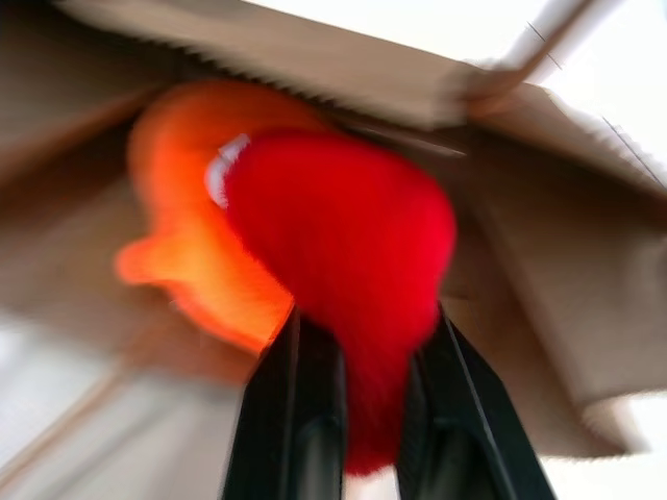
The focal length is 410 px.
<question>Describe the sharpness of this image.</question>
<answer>Noticeably blurred by motion</answer>
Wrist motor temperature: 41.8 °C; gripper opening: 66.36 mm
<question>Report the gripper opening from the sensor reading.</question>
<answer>The gripper opening is 66.36 mm.</answer>
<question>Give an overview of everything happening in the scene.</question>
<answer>A dark two-fingered gripper is holding a soft red object above an open brown paper bag with twisted handles. A bright orange soft object is in the bag behind it, and the surroundings are pale and bright.</answer>
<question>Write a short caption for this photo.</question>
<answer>A gripper holds a fuzzy item over an open paper bag.</answer>
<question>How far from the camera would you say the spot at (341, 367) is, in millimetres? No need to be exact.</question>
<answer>61 millimeters.</answer>
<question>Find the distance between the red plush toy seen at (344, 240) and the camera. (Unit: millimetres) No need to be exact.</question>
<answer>68 millimeters.</answer>
